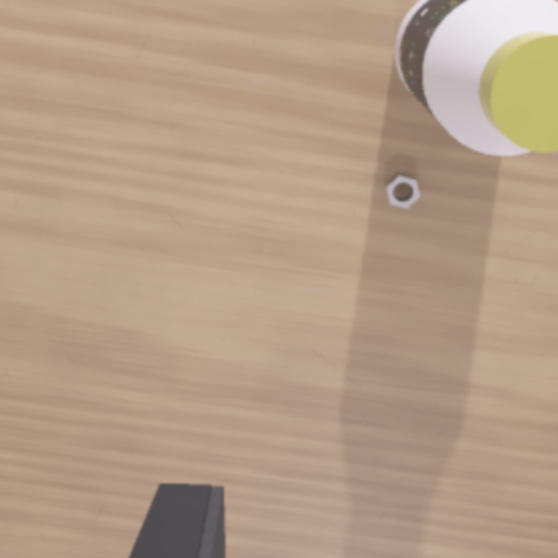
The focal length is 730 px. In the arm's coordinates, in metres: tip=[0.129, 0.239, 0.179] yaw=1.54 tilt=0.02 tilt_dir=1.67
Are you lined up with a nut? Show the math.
Nut: pixel (406, 199)
Spot straight below the gripper: (348, 209)
Gap right in the image ≈ 0.024 m
Gap up in the image ≈ 0.007 m
Image right, in the arm's axes = (cos(yaw), sin(yaw)) = (cos(1.54), sin(1.54)) = (0.031, 1.000)
Image up, in the arm's axes = (-sin(yaw), cos(yaw)) = (-1.000, 0.031)
Move = gap right × image right + gap up × image up = 0.024 × (0.031, 1.000) + 0.007 × (-1.000, 0.031) = (-0.006, 0.024) m
Target = tip + move = (0.129, 0.239) + (-0.006, 0.024) = (0.123, 0.263) m
Distance to move = √((-0.006)² + 0.024²) = 0.025 m
Lined up (within 0.02 m)? 0.025 ≥ 0.02, so no
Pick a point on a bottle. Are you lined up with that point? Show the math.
Bottle: pixel (503, 69)
Spot straight below the gripper: (348, 209)
Gap right in the image ≈ 0.029 m
Gap up in the image ≈ 0.076 m
Image right, in the arm's axes = (cos(yaw), sin(yaw)) = (cos(1.54), sin(1.54)) = (0.031, 1.000)
Image up, in the arm's axes = (-sin(yaw), cos(yaw)) = (-1.000, 0.031)
Move = gap right × image right + gap up × image up = 0.029 × (0.031, 1.000) + 0.076 × (-1.000, 0.031) = (-0.075, 0.031) m
Target = tip + move = (0.129, 0.239) + (-0.075, 0.031) = (0.054, 0.270) m
Distance to move = √((-0.075)² + 0.031²) = 0.081 m
Lined up (within 0.02 m)? 0.081 ≥ 0.02, so no
